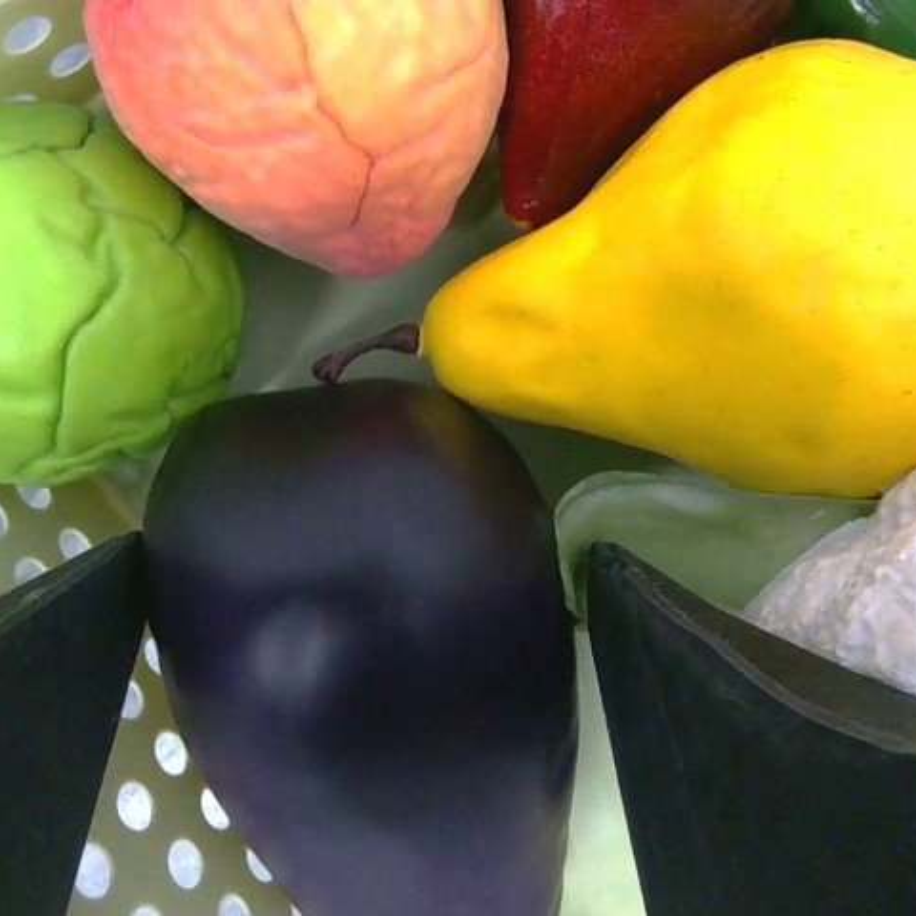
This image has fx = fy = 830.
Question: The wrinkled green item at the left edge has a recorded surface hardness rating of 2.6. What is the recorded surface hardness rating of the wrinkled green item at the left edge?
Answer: The recorded surface hardness rating of the wrinkled green item is 2.6.

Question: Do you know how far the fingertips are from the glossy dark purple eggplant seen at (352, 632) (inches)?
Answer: 1.3

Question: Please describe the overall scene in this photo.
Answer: The photo shows a close view of several colorful items resembling fruits and vegetables, including green, pinkish-orange, red, yellow and dark purple ones. Two dark gripper fingers extend into the lower part of the view. A surface with a pattern of white dots is visible at the left.

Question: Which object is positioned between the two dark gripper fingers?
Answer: The dark purple, eggplant-like object is positioned between the two gripper fingers.

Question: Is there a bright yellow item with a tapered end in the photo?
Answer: Yes, a bright yellow item with a tapered end is in view.

